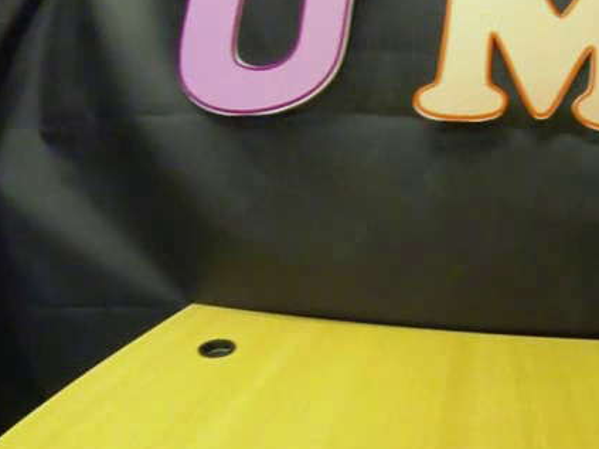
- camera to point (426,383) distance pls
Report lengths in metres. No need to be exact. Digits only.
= 0.47
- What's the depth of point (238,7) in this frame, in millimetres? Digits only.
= 586
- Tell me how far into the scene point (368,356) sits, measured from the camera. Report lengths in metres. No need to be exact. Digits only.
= 0.55
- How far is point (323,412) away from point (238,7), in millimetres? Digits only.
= 594
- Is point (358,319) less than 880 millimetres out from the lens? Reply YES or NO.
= YES.
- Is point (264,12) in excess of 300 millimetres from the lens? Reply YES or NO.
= YES.
